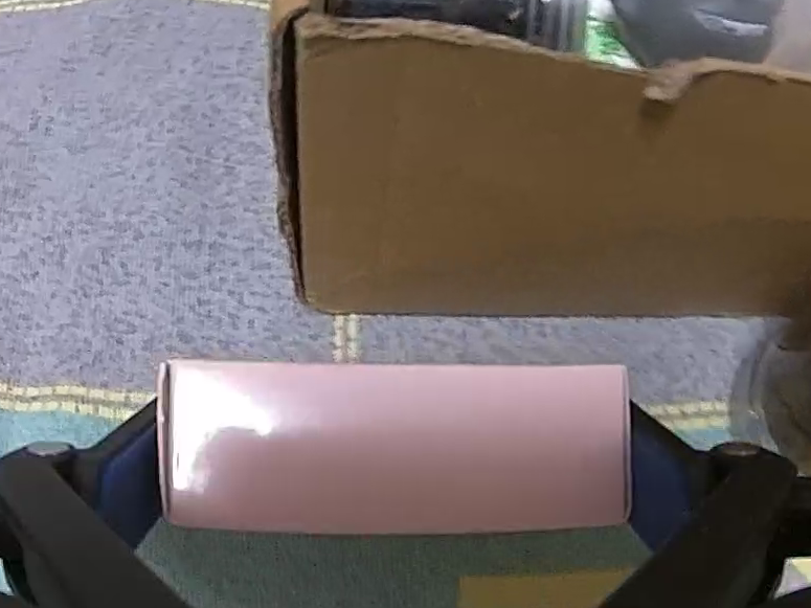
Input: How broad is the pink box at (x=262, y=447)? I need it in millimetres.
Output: about 27 mm
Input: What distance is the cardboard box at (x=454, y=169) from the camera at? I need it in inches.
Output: about 5.9 in
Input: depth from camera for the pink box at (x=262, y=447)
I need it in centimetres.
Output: about 11.8 cm
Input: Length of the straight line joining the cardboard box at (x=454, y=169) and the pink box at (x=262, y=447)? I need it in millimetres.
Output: about 65 mm
